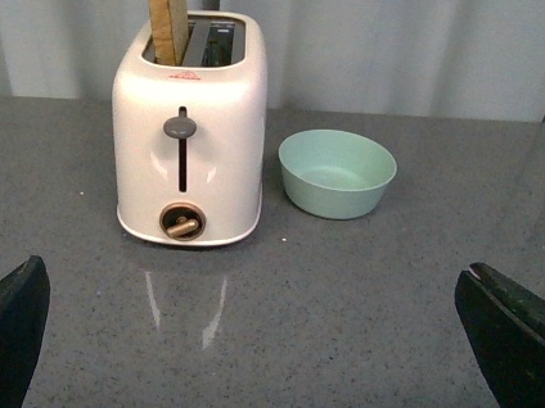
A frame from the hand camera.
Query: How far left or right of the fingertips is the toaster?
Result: Best guess: 2.0 cm to the left.
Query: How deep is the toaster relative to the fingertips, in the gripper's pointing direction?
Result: Around 26.5 cm forward.
